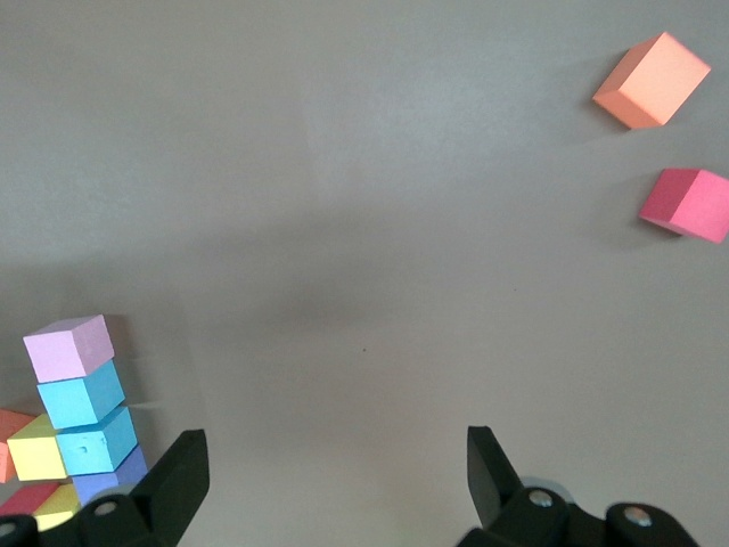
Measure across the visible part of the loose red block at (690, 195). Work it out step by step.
Actual span ~ 6.6 cm
Opposite edges: (681, 233), (697, 169)
Span in pixels = sqrt((697 - 681)**2 + (233 - 169)**2) = 66 px
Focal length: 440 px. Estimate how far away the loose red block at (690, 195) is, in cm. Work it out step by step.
Distance = focal length * actual span / span in pixels = 440 * 6.6 / 66 = 44.0 cm
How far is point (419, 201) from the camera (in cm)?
51.6
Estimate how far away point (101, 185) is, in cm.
52.6
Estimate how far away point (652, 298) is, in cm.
53.2
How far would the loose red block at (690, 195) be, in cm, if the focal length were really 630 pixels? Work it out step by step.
Distance = focal length * actual span / span in pixels = 630 * 6.6 / 66 = 63.0 cm
